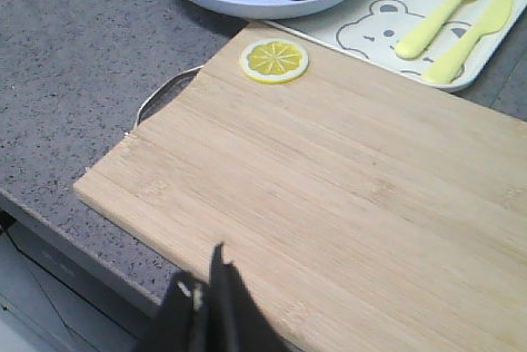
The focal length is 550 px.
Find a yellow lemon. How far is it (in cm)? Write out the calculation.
Location: (272, 60)
Opposite edges: (239, 60), (308, 60)
Size in the image = 308 − 239 = 69 px
True size ≈ 5.8 cm
Depth = focal length × true size ÷ size in the image = 550 × 5.8 ÷ 69 = 46.2 cm
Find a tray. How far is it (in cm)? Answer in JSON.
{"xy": [361, 27], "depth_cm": 51.4}
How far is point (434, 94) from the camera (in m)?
0.431
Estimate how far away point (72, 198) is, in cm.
41.4
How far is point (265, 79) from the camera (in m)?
0.454
